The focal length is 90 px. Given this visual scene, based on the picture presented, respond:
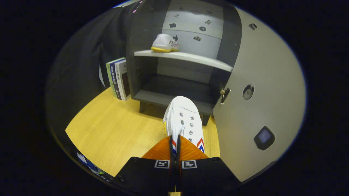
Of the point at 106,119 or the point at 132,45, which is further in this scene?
the point at 106,119

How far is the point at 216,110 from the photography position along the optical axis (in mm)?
303

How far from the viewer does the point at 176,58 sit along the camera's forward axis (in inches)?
9.16

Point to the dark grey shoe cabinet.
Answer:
[141, 32]

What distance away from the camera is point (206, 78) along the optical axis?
0.569 metres

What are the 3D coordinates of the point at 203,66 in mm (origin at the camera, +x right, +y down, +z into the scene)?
(172, -258, 514)

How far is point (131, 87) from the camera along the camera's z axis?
31.2 centimetres

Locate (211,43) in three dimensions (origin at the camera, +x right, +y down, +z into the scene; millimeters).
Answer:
(191, -368, 366)

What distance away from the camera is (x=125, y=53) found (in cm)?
60.2

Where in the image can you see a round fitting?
[248,92]

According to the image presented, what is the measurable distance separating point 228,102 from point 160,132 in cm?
30.0

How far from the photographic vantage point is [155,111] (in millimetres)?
472

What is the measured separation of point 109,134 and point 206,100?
496 mm

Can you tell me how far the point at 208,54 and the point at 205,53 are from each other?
23 millimetres

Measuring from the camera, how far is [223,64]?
0.746 ft

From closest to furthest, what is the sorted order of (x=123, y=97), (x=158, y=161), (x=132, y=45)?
(x=158, y=161) < (x=132, y=45) < (x=123, y=97)

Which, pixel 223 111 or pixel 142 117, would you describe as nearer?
pixel 223 111

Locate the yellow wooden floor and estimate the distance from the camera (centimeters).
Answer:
(114, 127), 33.5 centimeters

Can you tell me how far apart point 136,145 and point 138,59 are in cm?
38.9

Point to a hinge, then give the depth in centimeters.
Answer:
[225, 95], 26.0 centimeters

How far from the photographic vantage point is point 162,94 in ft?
1.283

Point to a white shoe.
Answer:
(184,119)
